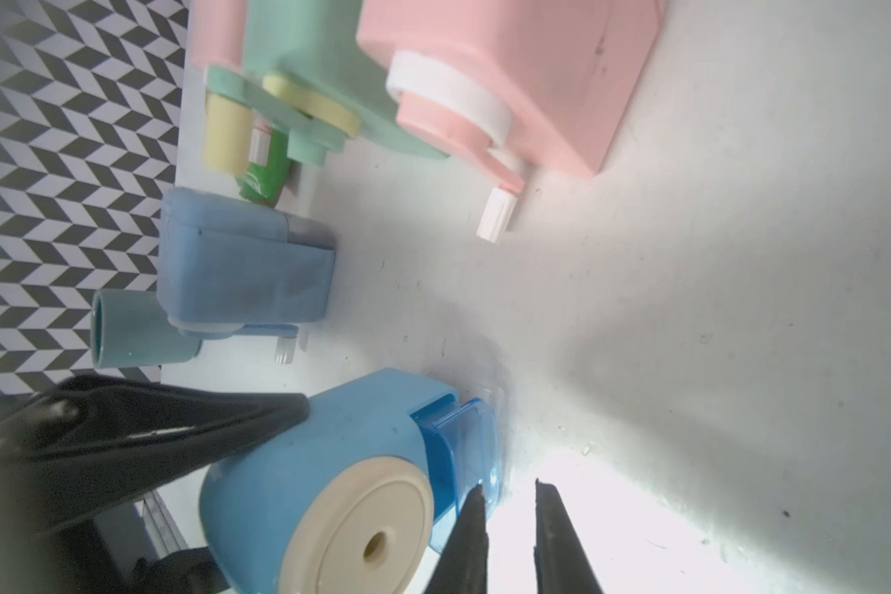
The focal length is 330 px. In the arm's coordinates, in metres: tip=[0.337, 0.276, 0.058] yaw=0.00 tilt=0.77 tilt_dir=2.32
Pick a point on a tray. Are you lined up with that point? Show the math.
Tray: at (469, 436)
Where the gripper would land, going straight down: (557, 448)
Offset right in the picture ~ -0.032 m
Offset up in the picture ~ 0.003 m
Picture right, in the arm's axes = (cos(yaw), sin(yaw)) = (cos(0.00), sin(0.00)) = (1.000, 0.000)
Picture up, in the arm's axes = (-sin(yaw), cos(yaw)) = (0.000, 1.000)
Move = offset right * picture right + offset up * picture up = -0.032 * (1.000, 0.000) + 0.003 * (0.000, 1.000) = (-0.032, 0.003) m
Goal = tip + move = (0.337, 0.276) + (-0.032, 0.003) = (0.305, 0.279) m
Length of the move = sqrt((-0.032)**2 + 0.003**2) = 0.032 m
Lined up (within 0.02 m)? 0.032 >= 0.02, so no
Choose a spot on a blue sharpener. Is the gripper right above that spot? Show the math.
Blue sharpener: at (321, 464)
Where the gripper would land, going straight down: (557, 448)
Offset right in the picture ~ -0.057 m
Offset up in the picture ~ 0.002 m
Picture right, in the arm's axes = (cos(yaw), sin(yaw)) = (cos(0.00), sin(0.00)) = (1.000, 0.000)
Picture up, in the arm's axes = (-sin(yaw), cos(yaw)) = (0.000, 1.000)
Move = offset right * picture right + offset up * picture up = -0.057 * (1.000, 0.000) + 0.002 * (0.000, 1.000) = (-0.057, 0.002) m
Goal = tip + move = (0.337, 0.276) + (-0.057, 0.002) = (0.280, 0.278) m
Length of the move = sqrt((-0.057)**2 + 0.002**2) = 0.057 m
Lined up (within 0.02 m)? 0.057 >= 0.02, so no
